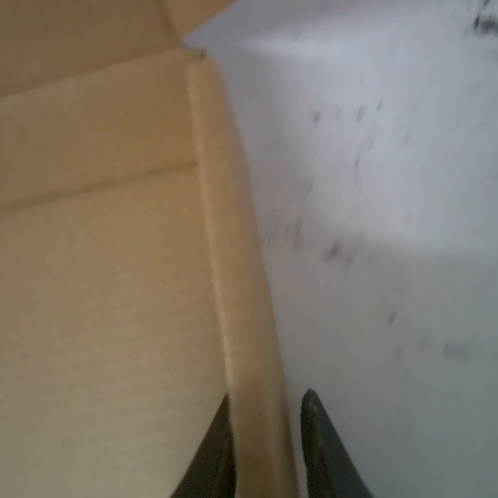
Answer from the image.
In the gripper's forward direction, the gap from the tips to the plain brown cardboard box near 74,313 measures 2.5 centimetres.
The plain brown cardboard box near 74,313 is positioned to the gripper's left.
